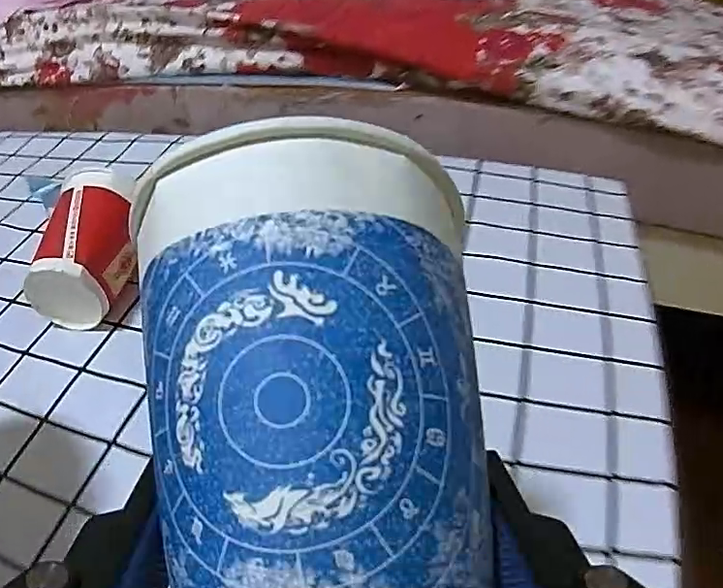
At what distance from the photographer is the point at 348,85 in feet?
1.75

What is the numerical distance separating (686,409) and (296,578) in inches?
36.12

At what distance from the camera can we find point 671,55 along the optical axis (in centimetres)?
50.1

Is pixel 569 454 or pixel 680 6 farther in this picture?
pixel 680 6

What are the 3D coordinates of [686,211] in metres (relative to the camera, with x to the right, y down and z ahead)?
(0.321, -0.082, 0.521)

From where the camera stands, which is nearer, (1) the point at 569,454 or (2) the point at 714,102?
(1) the point at 569,454

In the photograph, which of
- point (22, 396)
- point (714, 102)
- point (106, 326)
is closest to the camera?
point (22, 396)

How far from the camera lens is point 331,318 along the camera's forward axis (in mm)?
85

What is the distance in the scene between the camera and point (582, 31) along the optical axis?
52.6 cm

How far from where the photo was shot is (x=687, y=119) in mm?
467

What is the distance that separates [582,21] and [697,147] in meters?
0.20

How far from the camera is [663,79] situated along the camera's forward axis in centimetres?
48.0

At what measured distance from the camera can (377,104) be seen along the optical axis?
0.54m

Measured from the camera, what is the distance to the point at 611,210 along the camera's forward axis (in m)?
0.42

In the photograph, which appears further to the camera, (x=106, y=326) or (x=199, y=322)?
(x=106, y=326)

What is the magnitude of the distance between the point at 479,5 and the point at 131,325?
51.8 cm

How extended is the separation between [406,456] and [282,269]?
1.27 inches

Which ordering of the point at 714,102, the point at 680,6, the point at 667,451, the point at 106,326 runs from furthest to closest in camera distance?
the point at 680,6
the point at 714,102
the point at 106,326
the point at 667,451

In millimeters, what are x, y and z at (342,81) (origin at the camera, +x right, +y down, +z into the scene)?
(-16, -200, 537)

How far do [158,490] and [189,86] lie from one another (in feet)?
1.81

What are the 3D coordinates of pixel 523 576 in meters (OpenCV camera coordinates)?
(0.025, 0.042, 0.080)

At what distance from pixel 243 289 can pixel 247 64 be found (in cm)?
52.6

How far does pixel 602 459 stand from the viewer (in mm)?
248
